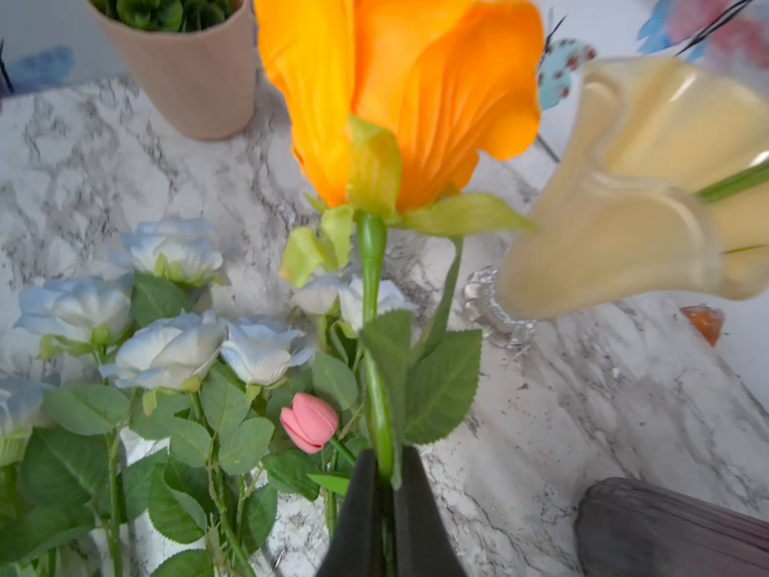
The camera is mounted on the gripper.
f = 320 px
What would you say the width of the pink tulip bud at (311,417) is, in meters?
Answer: ~0.034m
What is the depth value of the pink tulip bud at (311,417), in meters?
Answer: ~0.224m
